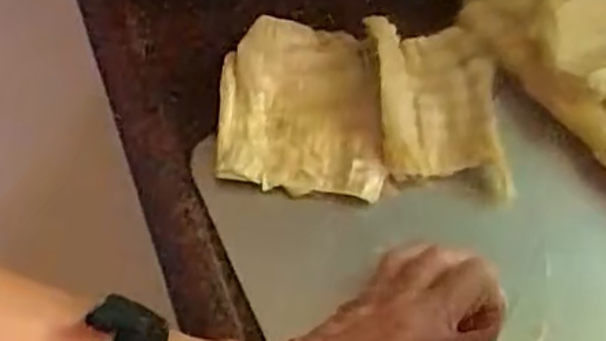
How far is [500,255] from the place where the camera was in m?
0.420

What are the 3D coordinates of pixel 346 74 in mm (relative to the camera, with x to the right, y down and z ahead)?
(26, -54, 468)

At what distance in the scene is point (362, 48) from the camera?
0.470 meters

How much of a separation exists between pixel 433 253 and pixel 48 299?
7.08 inches

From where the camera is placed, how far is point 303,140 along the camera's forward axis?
17.92 inches

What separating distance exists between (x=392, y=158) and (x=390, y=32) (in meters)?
0.077

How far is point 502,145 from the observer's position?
0.450m

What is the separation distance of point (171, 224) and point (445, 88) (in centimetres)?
17.4

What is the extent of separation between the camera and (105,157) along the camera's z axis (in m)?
2.102

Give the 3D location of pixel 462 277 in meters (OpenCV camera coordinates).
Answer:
(0.077, 0.051, 0.385)

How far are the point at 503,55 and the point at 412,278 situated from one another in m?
0.151

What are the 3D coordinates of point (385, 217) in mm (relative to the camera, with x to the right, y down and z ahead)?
(45, 26, 439)

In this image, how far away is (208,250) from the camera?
0.438 meters

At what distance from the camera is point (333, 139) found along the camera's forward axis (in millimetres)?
453

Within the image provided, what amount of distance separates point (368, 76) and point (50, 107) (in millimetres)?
1691

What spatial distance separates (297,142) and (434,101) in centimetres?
8.2

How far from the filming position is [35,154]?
2.061 m

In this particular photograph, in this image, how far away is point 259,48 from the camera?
18.53 inches
